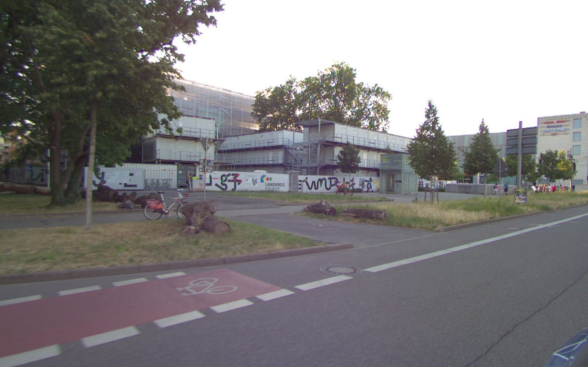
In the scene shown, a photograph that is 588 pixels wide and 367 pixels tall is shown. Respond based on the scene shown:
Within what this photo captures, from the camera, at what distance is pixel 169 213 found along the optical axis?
1221cm

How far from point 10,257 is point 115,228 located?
3.48 metres

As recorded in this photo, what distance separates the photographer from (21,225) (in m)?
10.0

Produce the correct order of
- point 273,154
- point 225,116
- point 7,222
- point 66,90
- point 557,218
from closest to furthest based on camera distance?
point 66,90, point 7,222, point 557,218, point 273,154, point 225,116

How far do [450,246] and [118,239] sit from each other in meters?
8.05

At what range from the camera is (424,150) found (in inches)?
805

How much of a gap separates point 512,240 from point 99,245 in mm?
10396

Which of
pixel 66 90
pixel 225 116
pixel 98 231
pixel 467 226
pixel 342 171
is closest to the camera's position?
pixel 66 90

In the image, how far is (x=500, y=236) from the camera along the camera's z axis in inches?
401

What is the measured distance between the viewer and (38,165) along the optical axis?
42.2 meters

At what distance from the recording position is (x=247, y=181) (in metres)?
35.5

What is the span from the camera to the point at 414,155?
2137 centimetres

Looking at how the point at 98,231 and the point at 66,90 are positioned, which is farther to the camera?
the point at 98,231

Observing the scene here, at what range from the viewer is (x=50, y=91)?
8.36 m

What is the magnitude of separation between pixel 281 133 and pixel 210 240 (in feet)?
156

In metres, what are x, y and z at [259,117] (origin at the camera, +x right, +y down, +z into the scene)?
(-7.25, -13.50, 72.63)

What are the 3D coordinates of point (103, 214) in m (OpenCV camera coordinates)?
(-7.20, 1.14, 12.82)

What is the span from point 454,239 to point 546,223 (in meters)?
7.01

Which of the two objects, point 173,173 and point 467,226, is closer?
point 467,226

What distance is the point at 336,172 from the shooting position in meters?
44.9

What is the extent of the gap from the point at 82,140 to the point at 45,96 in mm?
6477

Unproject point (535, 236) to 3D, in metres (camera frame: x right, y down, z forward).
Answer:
(7.18, 1.52, 10.25)
